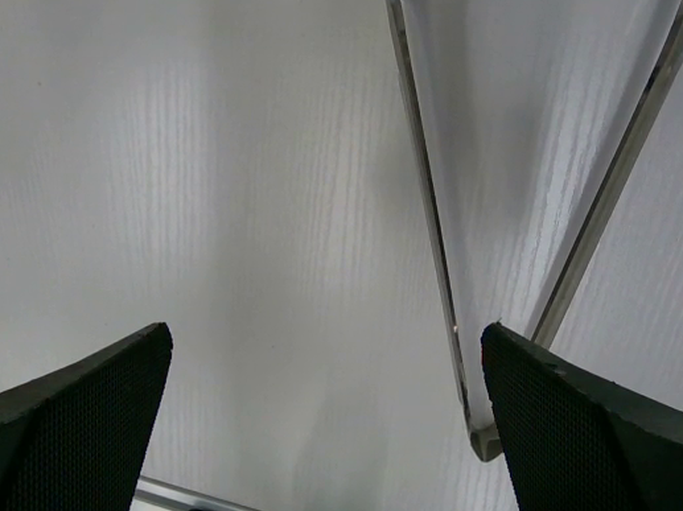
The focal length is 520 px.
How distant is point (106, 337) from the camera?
32.2cm

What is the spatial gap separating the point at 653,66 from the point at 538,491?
175mm

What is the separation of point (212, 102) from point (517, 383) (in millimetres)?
198

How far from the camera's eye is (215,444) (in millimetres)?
328

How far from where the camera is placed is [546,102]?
0.217 metres

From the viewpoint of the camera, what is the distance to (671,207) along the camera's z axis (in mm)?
217

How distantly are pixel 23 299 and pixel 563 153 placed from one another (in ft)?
1.073

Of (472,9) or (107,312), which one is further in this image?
(107,312)

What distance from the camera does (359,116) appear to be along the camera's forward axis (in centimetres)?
23.8

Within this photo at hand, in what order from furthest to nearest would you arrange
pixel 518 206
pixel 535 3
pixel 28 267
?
pixel 28 267 → pixel 518 206 → pixel 535 3

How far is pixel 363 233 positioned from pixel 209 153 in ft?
0.290

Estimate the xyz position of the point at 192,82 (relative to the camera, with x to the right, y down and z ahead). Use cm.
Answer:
(-7.3, -8.5, 25.3)

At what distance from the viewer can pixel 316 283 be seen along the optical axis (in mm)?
271

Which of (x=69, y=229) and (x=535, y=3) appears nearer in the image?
(x=535, y=3)

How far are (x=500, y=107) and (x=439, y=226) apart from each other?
59 millimetres

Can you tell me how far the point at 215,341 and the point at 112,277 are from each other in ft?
0.239

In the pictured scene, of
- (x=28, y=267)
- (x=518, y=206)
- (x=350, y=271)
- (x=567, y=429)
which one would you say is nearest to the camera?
(x=567, y=429)

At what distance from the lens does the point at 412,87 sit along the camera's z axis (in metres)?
0.228

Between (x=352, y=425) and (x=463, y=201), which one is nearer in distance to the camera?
(x=463, y=201)

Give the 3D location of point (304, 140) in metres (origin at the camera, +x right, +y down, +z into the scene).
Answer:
(-0.018, -0.055, 0.248)

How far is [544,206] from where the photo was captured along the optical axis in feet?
0.755

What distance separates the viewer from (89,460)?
0.330 feet

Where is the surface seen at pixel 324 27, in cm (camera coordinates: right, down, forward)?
(-0.8, -10.1, 22.9)
